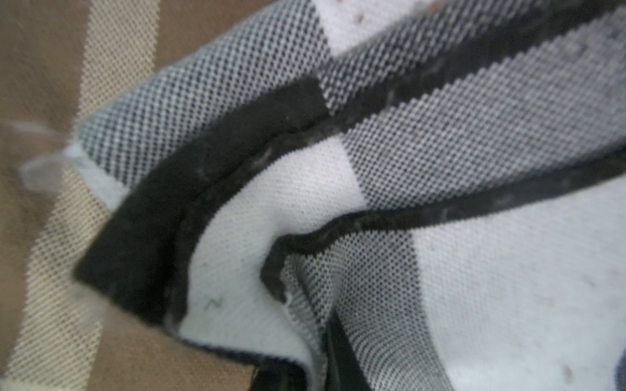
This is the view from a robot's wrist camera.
Find the distance between the spot at pixel column 72, row 193 and the blanket at column 439, row 270.

137mm.

the depth at the spot at pixel column 72, row 193?

83mm.

Say the depth of the spot at pixel column 294, row 89.

65mm.

how far is the spot at pixel column 243, row 81 from the spot at pixel column 62, row 224 in real life

88mm.

How far away from the viewer does the blanket at column 439, row 270 sit?

76mm.

Distance of the spot at pixel column 334, row 29 from the lens?

61mm.

If I'm looking through this camera, how far away is the spot at pixel column 102, row 353?

91mm.

distance from camera to the spot at pixel column 505, row 163?

63mm.

